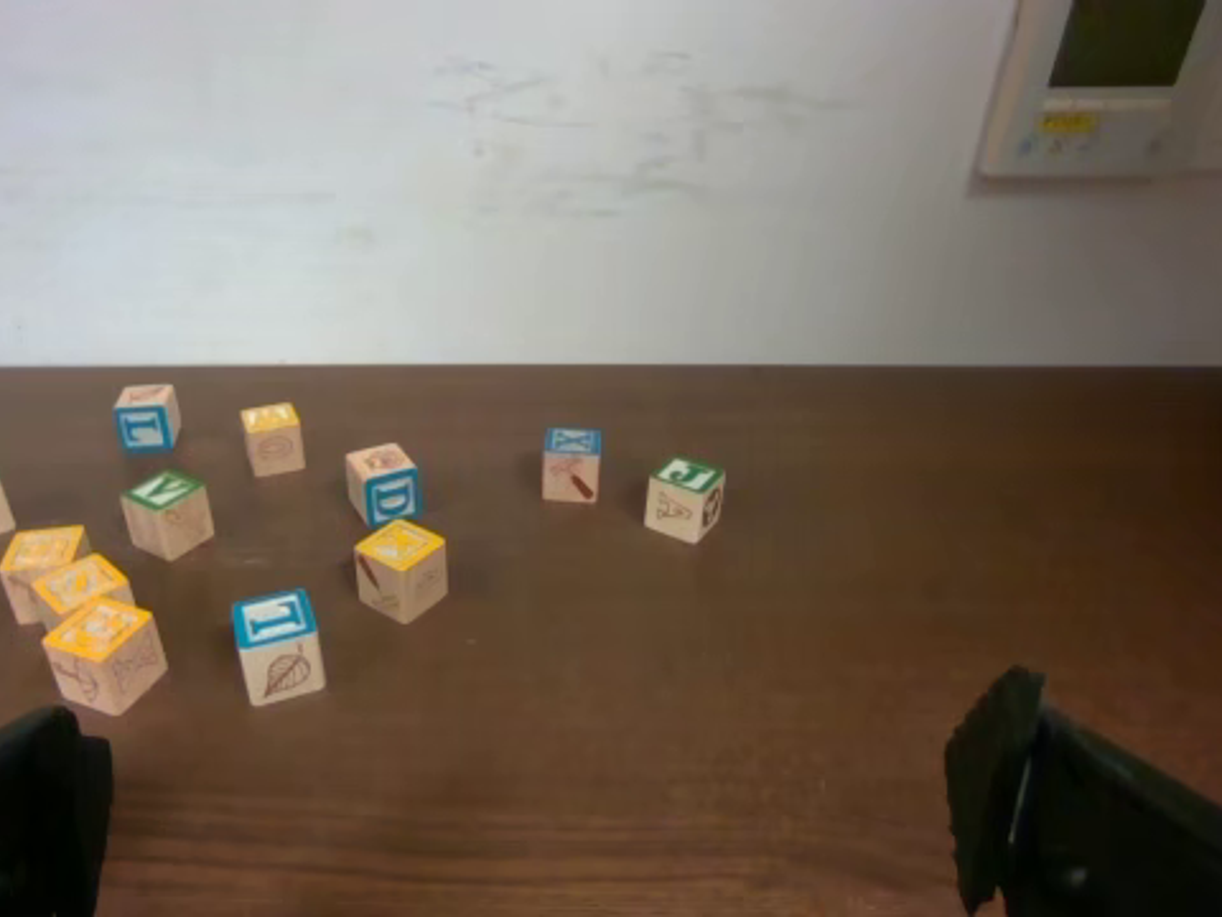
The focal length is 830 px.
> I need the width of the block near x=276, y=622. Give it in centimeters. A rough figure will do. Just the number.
3
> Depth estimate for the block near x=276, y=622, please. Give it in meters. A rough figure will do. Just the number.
0.33
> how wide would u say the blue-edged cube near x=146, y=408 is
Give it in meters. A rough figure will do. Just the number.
0.04
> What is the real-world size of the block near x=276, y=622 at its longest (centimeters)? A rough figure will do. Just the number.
4
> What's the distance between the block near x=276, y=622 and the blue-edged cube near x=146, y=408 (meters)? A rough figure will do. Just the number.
0.23
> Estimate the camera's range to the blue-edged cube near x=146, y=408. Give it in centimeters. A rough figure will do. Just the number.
50
